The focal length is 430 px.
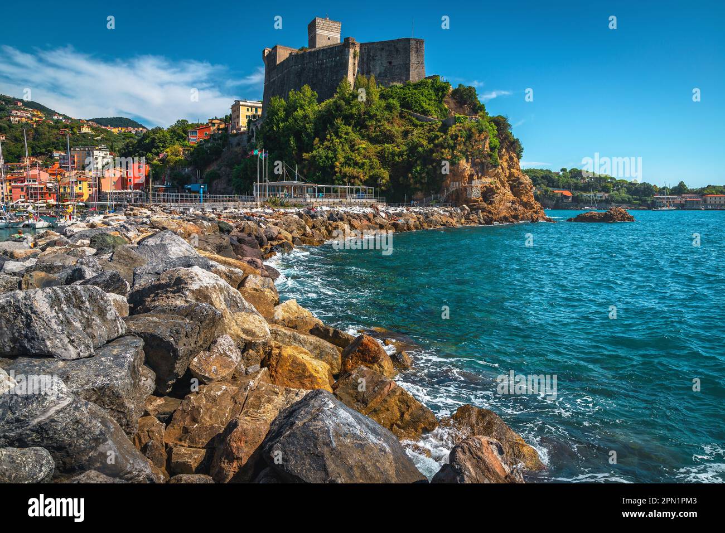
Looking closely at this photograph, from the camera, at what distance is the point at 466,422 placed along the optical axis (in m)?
7.13

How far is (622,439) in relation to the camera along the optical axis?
7461mm

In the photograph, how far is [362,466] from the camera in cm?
442

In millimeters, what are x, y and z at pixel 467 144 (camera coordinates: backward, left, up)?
(-57438, -13889, 16259)

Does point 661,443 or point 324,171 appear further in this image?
point 324,171

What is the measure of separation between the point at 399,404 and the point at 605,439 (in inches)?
143

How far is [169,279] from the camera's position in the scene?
319 inches

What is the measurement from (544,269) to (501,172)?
40882mm

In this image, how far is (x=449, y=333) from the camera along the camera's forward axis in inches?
503

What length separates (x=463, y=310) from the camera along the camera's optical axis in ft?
50.8

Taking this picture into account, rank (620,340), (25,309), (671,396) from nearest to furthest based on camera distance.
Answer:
(25,309)
(671,396)
(620,340)

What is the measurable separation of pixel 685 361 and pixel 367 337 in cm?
854

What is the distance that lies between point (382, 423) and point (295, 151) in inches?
2397

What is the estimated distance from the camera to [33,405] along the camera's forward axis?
167 inches

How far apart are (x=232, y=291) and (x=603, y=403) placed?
791 centimetres

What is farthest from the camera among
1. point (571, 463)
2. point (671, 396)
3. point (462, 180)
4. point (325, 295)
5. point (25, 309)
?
point (462, 180)

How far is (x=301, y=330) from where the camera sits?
10312 mm

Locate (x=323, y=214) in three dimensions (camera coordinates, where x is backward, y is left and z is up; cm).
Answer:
(-3966, 355, 473)

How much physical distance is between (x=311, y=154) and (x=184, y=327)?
5624cm

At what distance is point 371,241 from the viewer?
3462 cm

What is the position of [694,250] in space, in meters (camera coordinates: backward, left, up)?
(-37.12, -28.51, 1.41)

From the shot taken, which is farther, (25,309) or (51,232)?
(51,232)

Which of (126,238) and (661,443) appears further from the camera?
(126,238)
